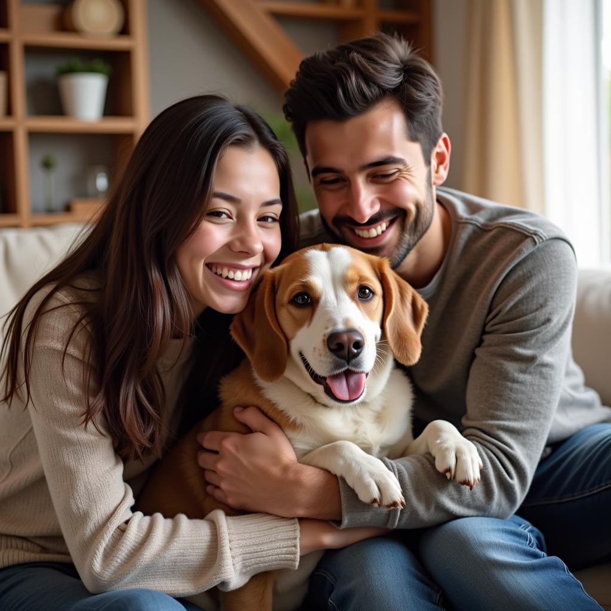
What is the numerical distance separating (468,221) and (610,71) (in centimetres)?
211

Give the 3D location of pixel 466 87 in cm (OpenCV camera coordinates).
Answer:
(89, -121, 409)

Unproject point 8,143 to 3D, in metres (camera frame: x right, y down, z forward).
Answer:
(-1.71, -0.93, 4.23)

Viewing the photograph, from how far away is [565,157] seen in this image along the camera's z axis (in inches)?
146

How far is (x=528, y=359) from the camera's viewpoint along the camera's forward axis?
178 cm

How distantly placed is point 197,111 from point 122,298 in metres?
0.48

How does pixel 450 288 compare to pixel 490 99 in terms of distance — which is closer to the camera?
pixel 450 288

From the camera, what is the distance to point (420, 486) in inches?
64.4

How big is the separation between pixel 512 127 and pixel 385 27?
1.51m

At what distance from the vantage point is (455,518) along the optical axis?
1.70 m

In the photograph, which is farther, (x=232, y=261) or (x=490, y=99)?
(x=490, y=99)

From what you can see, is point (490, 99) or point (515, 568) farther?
point (490, 99)

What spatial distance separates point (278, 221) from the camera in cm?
191

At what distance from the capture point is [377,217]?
2.00 meters

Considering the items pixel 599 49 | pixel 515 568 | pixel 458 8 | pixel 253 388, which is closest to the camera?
pixel 515 568

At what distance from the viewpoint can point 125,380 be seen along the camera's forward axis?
1642mm

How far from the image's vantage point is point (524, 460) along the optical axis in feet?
5.65

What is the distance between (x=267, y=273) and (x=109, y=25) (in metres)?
3.05

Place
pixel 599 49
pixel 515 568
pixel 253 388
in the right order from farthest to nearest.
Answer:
pixel 599 49, pixel 253 388, pixel 515 568

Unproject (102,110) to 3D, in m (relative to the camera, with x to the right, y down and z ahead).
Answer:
(-1.30, -1.25, 4.72)

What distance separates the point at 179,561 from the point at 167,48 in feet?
12.7

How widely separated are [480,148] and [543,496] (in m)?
2.54

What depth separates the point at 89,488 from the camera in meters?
1.54
